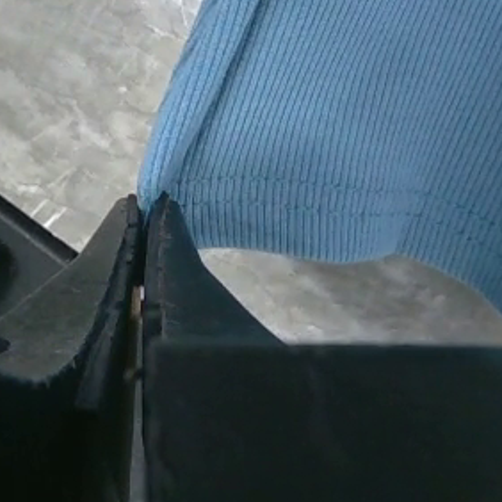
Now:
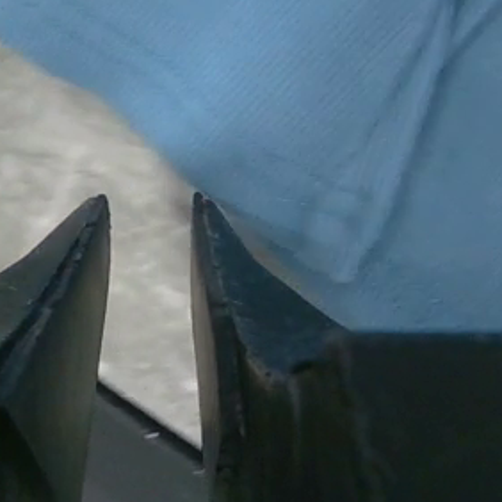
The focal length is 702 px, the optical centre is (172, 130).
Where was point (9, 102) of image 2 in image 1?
[130, 59]
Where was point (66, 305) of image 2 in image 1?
on the gripper
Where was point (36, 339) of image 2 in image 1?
on the gripper
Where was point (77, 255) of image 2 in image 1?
on the gripper
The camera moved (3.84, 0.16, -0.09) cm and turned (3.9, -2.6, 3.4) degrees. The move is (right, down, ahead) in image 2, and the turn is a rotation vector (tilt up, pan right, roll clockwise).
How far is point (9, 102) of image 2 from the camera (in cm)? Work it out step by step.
In image 1: (130, 59)
Lens distortion: small
Without the rotation = (130, 59) rotated by (-3.9, 2.6, -3.4) degrees = (159, 109)
Disparity in x = 159 − 9 = 150 px
Pixels from centre = 159 − 172 = -13 px
Depth = (focal length × move right − pixels from centre × move ahead) / disparity = (702 × 3.84 − (-13) × (-0.09)) / 150 = (2695.68 − 1.17) / 150 = 2694.51 / 150 = 18.0 cm
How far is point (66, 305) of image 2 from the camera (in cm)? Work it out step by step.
In image 1: it moves with the camera, so can't triangulate
Depth by eye ≈ 10.1 cm
